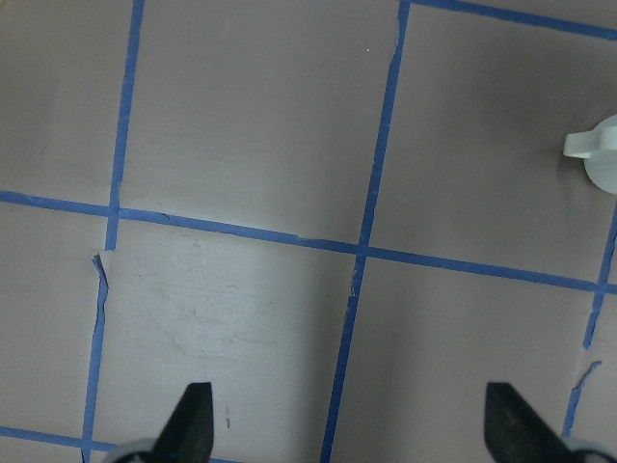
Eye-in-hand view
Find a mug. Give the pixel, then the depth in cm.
(603, 168), 43.1 cm
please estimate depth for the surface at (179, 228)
43.2 cm or so.
